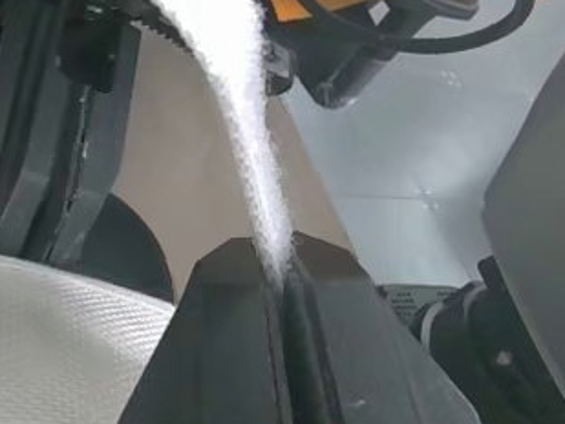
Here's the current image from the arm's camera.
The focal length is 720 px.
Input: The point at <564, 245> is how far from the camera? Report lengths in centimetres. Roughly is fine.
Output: 31 cm
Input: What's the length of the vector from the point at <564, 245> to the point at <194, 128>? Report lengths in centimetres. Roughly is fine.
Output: 16 cm
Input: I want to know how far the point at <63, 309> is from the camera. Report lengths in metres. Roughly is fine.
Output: 0.12 m
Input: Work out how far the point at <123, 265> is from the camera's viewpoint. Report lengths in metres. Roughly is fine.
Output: 0.18 m
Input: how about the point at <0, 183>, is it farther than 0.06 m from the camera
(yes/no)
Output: Yes
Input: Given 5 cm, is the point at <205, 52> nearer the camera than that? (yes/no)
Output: No
